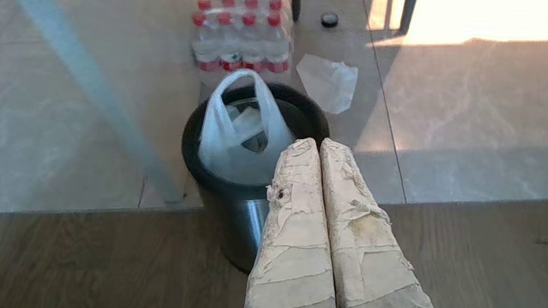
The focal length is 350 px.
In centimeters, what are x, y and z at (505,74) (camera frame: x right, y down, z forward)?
(67.1, -23.1, 100.5)

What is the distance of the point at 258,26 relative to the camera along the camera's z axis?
0.87 m

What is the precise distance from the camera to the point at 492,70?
39.98 inches

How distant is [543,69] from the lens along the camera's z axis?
1.01 m

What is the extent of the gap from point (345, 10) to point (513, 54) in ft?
1.76

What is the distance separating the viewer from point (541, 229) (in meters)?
0.74

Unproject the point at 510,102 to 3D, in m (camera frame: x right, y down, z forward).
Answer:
(0.646, -0.142, 0.945)

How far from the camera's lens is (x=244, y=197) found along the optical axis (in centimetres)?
44.5

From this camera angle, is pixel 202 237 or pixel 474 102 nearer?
pixel 202 237

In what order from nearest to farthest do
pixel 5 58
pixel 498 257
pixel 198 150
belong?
pixel 198 150, pixel 498 257, pixel 5 58

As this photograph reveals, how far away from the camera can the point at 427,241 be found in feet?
2.42

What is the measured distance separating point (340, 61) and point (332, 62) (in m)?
0.03

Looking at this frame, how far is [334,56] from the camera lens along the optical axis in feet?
3.54

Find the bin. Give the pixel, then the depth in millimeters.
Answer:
[234, 218], 502 millimeters

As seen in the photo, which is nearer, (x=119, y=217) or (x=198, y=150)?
(x=198, y=150)

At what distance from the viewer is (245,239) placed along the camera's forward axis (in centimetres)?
56.2

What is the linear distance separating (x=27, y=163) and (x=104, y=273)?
1.296 ft

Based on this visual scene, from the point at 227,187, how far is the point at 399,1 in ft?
3.53
